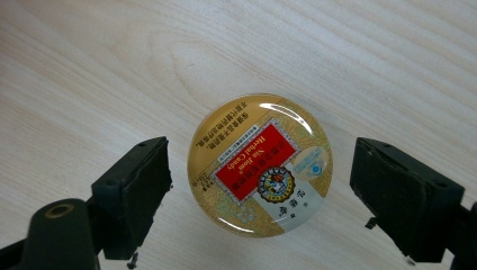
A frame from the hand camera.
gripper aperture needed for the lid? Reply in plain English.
The lid measures 6.8cm across.
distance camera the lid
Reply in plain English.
The lid appears at a camera distance of 11.7cm.
